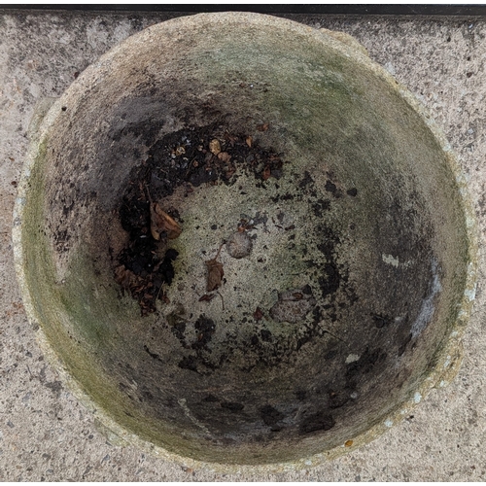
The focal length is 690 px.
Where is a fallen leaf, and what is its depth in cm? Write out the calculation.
Position in the image: (214, 272)
Endpoints: (212, 291), (221, 245)
Size in the image = sqrt((221 - 212)^2 + (291 - 245)^2) = 47 px
True size ≈ 5.0 cm
Distance from the camera = focal length * true size / size in the image = 690 * 5.0 / 47 = 73.4 cm
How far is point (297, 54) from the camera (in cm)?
58.5
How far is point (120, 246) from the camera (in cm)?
69.4
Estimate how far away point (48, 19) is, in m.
0.696
